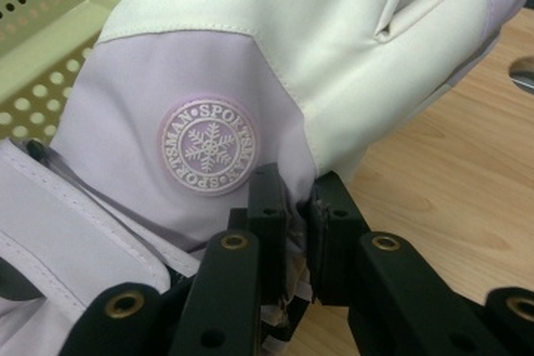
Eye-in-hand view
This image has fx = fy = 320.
object width the snowflake badge: 2.8cm
the snowflake badge camera range: 9.1cm
